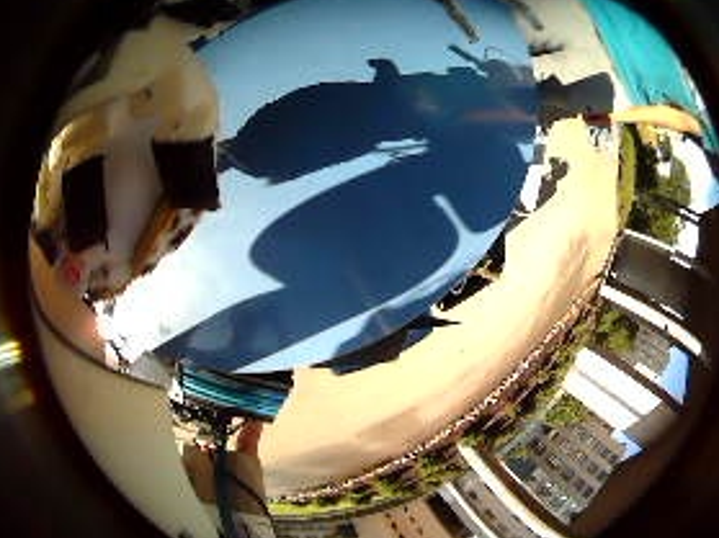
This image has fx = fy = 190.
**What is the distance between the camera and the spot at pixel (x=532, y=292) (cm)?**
It's 201.8 centimetres away.

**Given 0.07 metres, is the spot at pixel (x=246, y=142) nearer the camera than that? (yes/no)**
No

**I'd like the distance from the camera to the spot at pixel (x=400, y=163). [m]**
About 0.206 metres.

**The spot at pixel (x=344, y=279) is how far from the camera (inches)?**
9.7 inches or so.

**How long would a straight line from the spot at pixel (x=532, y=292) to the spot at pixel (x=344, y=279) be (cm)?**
I'd say 293.4 centimetres.

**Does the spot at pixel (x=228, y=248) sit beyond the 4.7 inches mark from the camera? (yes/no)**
Yes

